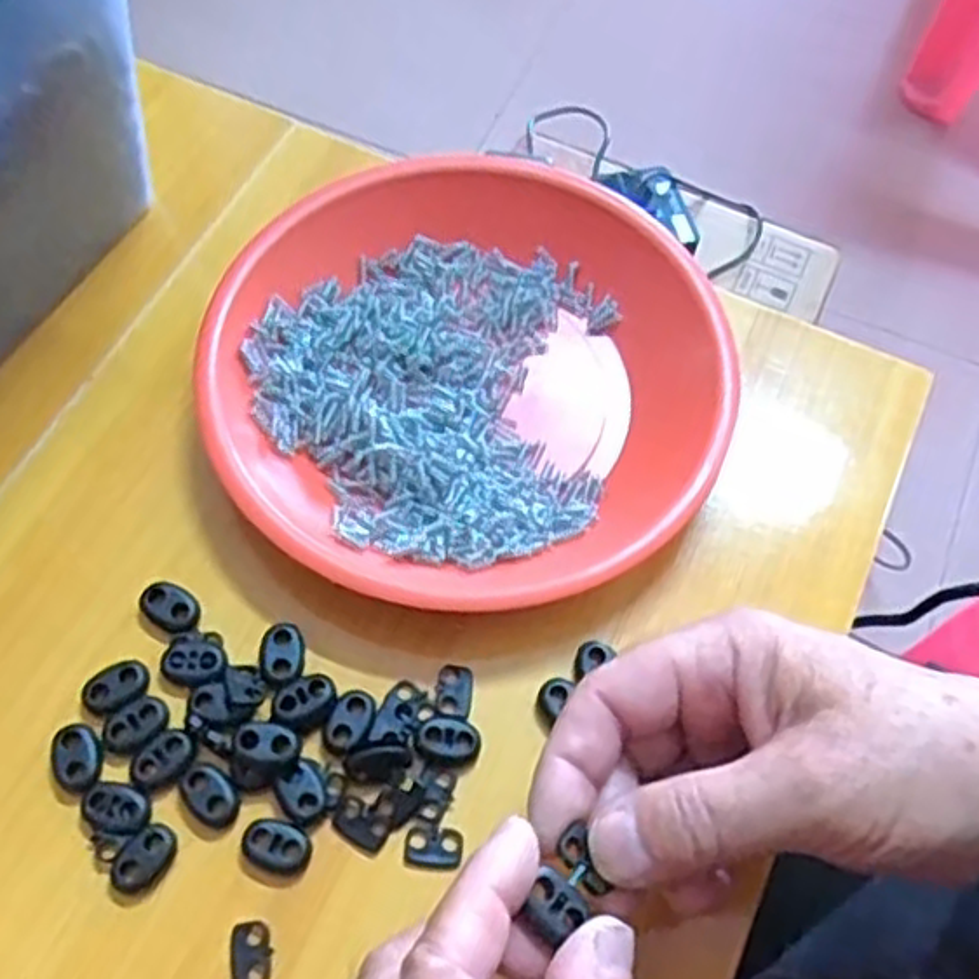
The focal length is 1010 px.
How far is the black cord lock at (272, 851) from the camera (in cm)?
31.4
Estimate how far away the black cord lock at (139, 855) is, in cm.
31.1
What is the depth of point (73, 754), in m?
0.321
